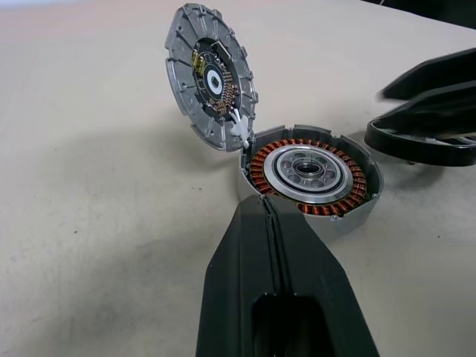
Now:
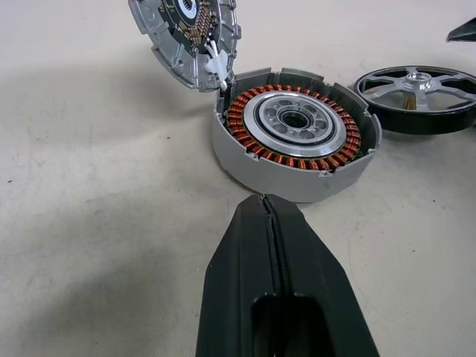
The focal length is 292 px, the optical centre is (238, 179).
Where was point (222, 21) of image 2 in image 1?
[242, 92]
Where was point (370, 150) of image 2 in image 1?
[374, 195]
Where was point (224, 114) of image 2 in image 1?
[247, 167]
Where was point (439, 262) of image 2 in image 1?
[445, 294]
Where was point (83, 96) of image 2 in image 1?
[128, 155]
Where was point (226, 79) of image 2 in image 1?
[248, 138]
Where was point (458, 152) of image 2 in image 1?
[461, 189]
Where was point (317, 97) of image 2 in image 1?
[326, 148]
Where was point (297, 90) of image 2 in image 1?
[309, 143]
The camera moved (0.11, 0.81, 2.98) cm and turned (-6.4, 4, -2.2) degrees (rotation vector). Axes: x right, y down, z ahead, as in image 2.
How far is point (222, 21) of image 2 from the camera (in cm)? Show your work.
Same point in image 1: (242, 92)
Lens distortion: small
Without the rotation = (242, 92) rotated by (6.4, -4, 2.2) degrees = (225, 55)
Disparity in y = 55 - 21 = 34 px
Pixels from centre = 55 - 179 = -124 px
Depth = (focal length × move down - pixels from centre × move ahead) / disparity = (292 × 0.81 - (-124) × 2.98) / 34 = (236.52 - (-369.52)) / 34 = 606.04 / 34 = 17.8 cm
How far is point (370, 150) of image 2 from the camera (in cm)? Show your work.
Same point in image 1: (374, 195)
Lens distortion: small
Without the rotation = (374, 195) rotated by (6.4, -4, 2.2) degrees = (350, 167)
Disparity in x = 350 - 370 = -20 px
Pixels from centre = 350 - 238 = 112 px
Depth = (focal length × move right - pixels from centre × move ahead) / disparity = (292 × 0.11 - 112 × 2.98) / (-20) = (32.12 - 333.76) / (-20) = -301.64 / (-20) = 15.1 cm
